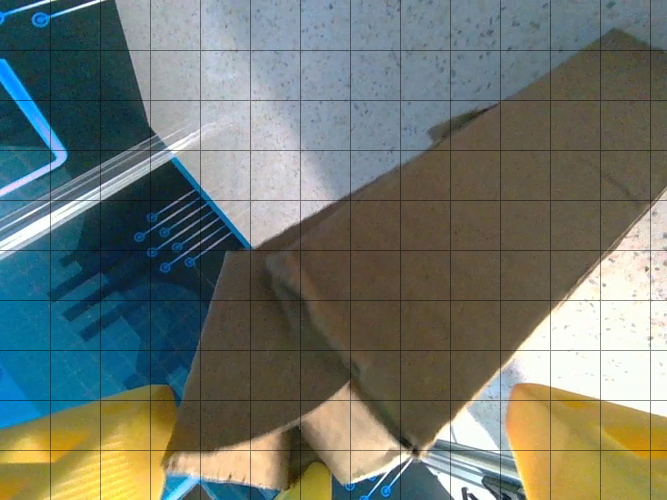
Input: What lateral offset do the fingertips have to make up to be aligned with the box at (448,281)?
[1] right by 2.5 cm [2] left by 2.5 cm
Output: [1]
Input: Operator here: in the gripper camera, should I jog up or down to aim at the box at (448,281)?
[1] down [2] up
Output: [2]
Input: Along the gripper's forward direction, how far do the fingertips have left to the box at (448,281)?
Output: 1.4 cm.
